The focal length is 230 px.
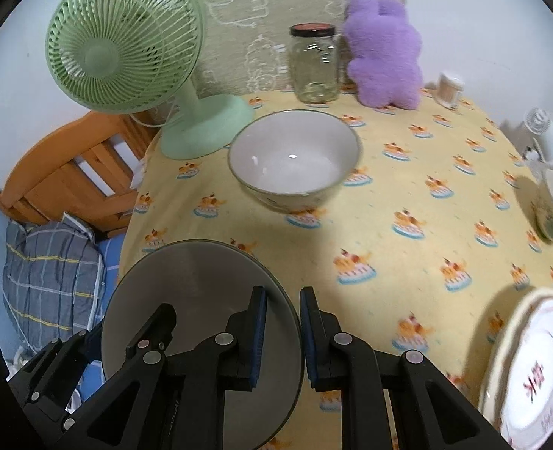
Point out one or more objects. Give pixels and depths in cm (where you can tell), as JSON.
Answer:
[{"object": "purple plush", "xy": [385, 51], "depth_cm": 26.3}, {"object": "glass jar", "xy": [316, 63]}, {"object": "toothpick pot", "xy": [450, 88], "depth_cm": 30.3}, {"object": "green fan", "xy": [131, 62], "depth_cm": 16.1}, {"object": "small white fan", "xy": [552, 145]}]

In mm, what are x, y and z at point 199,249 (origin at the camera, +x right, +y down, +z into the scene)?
(-45, 14, 130)

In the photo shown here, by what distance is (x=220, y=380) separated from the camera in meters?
0.060

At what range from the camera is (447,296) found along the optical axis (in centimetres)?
17.8

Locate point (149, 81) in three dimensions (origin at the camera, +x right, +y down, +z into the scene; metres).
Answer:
(-0.139, -0.158, 0.193)

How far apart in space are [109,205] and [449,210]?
2.831 ft

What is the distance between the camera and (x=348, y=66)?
0.316m

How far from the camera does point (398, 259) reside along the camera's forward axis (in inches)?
8.21

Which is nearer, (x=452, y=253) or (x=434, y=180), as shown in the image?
(x=452, y=253)

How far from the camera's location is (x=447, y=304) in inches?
6.87

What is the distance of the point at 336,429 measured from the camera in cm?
13.6

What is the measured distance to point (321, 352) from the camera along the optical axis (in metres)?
0.071

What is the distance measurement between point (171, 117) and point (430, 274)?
479 mm

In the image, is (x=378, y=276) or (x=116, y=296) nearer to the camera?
(x=116, y=296)

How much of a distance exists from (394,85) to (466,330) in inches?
14.20

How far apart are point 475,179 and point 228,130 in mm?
383

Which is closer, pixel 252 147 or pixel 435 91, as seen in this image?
pixel 252 147

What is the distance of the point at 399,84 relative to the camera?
0.292 m
